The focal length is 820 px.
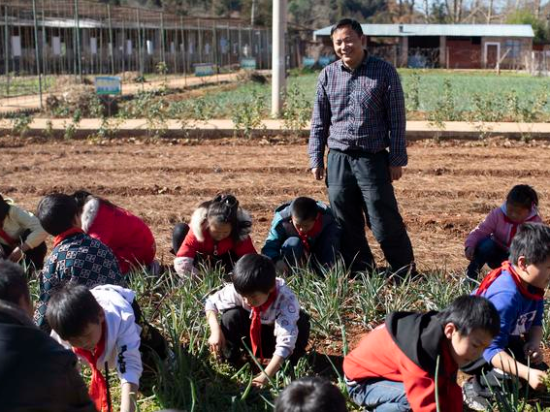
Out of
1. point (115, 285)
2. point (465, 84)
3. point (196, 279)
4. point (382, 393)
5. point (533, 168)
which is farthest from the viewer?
point (465, 84)

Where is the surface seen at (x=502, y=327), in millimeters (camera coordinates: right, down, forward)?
(965, 514, 3482)

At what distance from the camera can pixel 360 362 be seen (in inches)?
133

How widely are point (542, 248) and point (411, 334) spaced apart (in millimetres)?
761

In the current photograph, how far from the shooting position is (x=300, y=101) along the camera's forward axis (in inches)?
621

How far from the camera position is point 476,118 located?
12728 millimetres

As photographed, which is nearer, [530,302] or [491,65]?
[530,302]

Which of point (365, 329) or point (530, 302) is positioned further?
point (365, 329)

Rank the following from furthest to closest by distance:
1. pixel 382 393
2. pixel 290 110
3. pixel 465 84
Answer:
pixel 465 84
pixel 290 110
pixel 382 393

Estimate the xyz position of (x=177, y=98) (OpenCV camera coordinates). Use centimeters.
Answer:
(-254, -282, 2161)

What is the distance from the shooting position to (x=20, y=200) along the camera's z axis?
8.35m

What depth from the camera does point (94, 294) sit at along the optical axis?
3.59 meters

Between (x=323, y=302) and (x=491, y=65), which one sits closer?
(x=323, y=302)

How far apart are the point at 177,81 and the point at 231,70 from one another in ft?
23.6

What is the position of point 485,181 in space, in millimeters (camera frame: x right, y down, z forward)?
(2276, -262, 8890)

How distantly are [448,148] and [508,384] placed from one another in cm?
783

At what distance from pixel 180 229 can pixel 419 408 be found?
293 centimetres

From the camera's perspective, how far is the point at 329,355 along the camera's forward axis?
4154 millimetres

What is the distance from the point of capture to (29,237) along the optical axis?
537 centimetres

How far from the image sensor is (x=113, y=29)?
36.7 metres

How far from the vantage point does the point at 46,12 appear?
29120 mm

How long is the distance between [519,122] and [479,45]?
44871mm

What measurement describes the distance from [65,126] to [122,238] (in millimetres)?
7516
